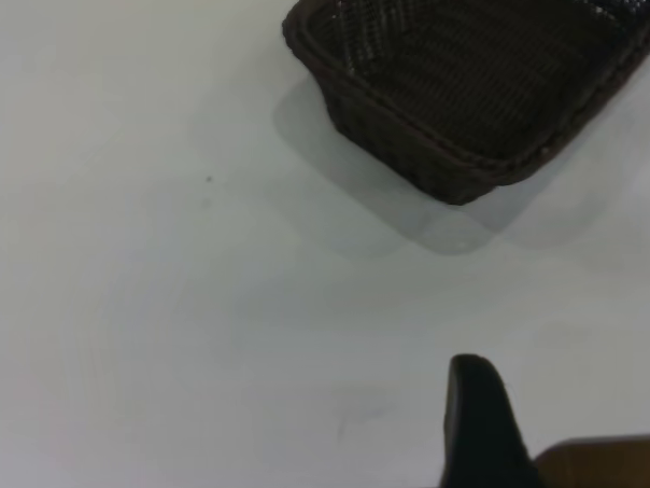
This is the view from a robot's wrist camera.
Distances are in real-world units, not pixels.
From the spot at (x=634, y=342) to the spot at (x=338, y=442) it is 21 cm.
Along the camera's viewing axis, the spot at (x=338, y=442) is 41 cm out.
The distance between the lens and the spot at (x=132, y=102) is 53 cm.
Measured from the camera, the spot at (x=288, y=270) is 46 cm away.
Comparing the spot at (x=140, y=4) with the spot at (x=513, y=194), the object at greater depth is the spot at (x=140, y=4).
